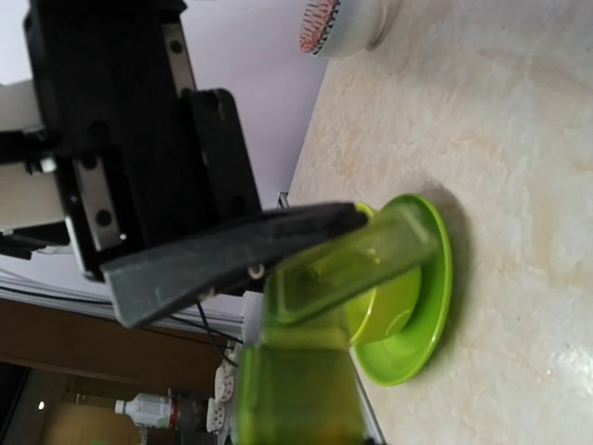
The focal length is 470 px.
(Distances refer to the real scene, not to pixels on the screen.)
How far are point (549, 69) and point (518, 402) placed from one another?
194 mm

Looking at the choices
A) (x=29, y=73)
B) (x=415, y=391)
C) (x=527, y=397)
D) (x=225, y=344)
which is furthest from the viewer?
(x=225, y=344)

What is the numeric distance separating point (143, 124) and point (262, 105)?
0.640 meters

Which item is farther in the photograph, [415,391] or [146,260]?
[415,391]

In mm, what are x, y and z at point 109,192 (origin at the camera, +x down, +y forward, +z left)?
(-11, 156, 63)

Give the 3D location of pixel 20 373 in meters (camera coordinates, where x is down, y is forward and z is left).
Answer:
(2.025, 5.695, 3.658)

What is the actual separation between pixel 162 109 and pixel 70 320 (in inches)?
61.89

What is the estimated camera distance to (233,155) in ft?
0.572

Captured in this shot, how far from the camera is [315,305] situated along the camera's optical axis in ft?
0.347

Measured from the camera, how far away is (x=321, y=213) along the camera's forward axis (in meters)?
0.112

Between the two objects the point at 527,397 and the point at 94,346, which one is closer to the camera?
the point at 527,397

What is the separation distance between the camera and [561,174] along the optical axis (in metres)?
0.238

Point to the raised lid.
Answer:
(357, 260)

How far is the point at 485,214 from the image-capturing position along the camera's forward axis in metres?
0.298

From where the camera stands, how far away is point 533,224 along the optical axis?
253 mm

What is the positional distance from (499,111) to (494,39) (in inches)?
2.42

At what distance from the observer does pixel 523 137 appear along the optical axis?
272 mm

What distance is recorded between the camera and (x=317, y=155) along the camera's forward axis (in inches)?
26.99

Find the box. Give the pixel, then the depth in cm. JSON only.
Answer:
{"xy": [306, 380], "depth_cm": 8.8}
